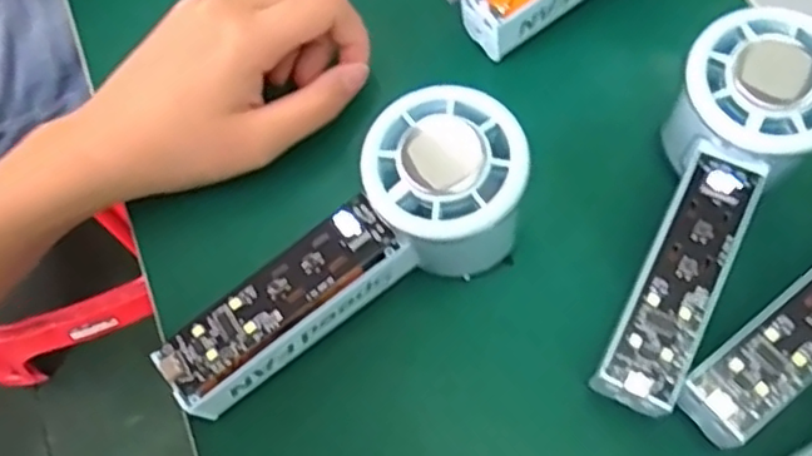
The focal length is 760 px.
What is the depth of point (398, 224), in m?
0.26
